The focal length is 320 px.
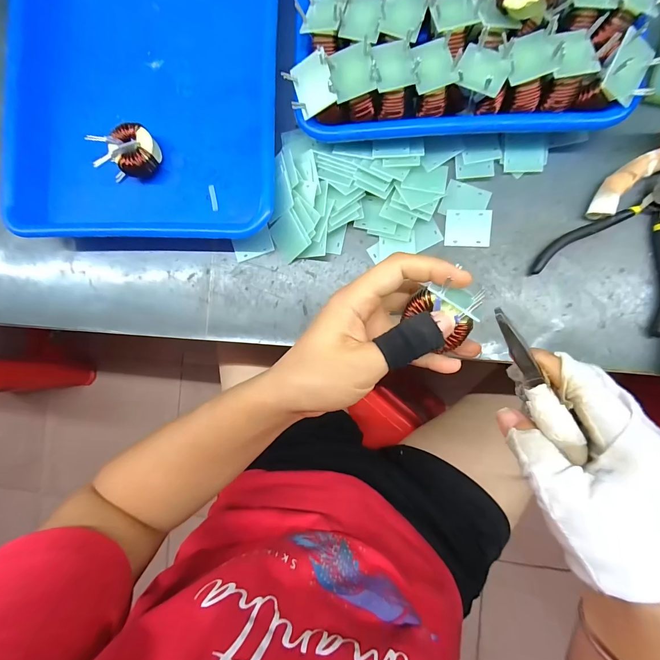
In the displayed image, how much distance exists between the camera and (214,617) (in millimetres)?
185

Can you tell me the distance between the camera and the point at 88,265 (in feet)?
1.019

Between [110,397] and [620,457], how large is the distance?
1.424 metres

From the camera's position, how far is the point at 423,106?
242 mm

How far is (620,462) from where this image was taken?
6.32 inches

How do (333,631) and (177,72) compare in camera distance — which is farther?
(177,72)

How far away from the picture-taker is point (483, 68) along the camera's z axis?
0.226m

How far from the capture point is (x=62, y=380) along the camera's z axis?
3.541ft

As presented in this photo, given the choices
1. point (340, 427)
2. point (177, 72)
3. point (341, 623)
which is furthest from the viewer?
point (340, 427)

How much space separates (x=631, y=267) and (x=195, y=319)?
1.174ft

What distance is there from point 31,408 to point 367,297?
1410 mm

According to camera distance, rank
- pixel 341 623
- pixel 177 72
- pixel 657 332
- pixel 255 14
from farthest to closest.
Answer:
pixel 177 72 → pixel 255 14 → pixel 657 332 → pixel 341 623

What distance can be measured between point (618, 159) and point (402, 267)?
0.214 meters

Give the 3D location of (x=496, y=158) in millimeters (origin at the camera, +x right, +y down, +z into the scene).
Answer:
(133, -136, 258)

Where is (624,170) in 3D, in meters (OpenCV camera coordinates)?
(0.219, -0.118, 0.238)

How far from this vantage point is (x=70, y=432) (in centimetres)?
120.7

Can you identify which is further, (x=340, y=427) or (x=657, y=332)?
(x=340, y=427)

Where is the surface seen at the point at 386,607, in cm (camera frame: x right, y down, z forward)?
(4.4, 21.3, 24.2)

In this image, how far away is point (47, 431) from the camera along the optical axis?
1.177m

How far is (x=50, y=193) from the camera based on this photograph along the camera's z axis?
1.025 ft

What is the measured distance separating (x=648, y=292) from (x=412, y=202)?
19.3cm

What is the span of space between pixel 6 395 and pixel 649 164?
153.4 centimetres

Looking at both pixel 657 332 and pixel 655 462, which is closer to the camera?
pixel 655 462
